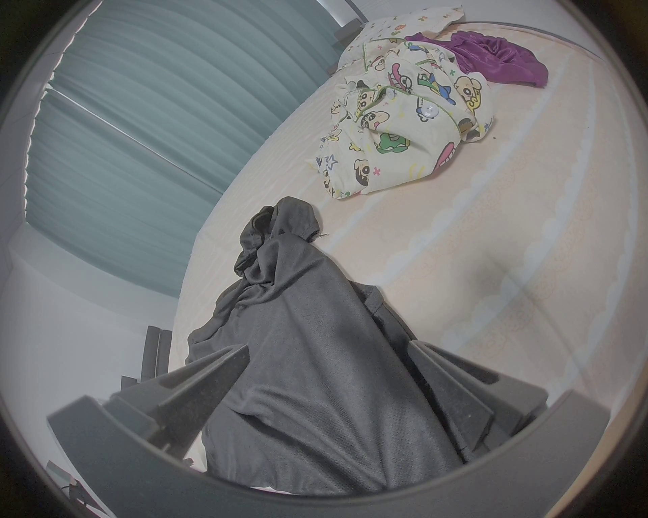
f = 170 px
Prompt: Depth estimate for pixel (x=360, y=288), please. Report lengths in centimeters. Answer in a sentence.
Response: Pixel (x=360, y=288) lies at roughly 15.1 centimeters from the camera.

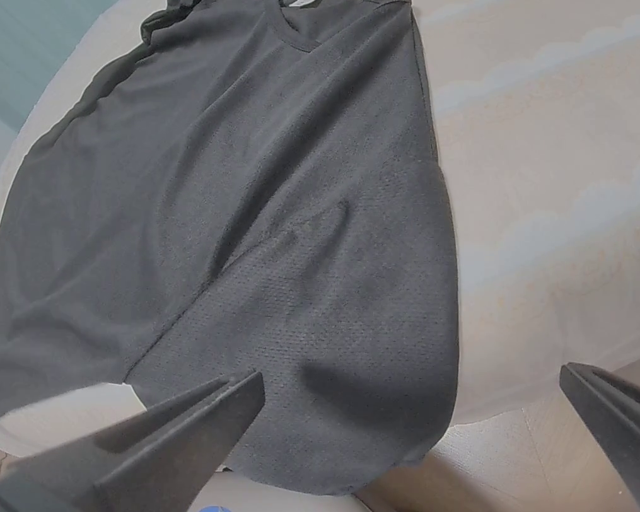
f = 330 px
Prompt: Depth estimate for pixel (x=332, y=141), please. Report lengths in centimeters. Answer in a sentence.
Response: Pixel (x=332, y=141) lies at roughly 14.4 centimeters from the camera.

